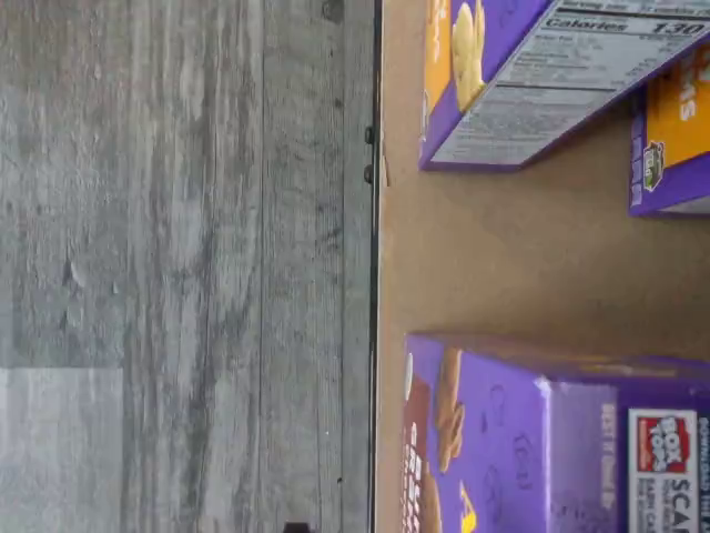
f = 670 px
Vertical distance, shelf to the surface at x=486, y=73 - 0.135 metres
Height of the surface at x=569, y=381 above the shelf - 0.200 metres
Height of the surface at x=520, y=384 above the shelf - 0.185 metres
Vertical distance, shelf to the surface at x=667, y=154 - 0.035 metres
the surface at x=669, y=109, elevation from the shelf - 0.038 metres
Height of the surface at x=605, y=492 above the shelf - 0.203 metres
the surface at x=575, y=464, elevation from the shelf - 0.203 metres
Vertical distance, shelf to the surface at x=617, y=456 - 0.203 metres
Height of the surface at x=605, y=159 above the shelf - 0.000 metres
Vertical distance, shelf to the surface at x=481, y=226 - 0.000 metres
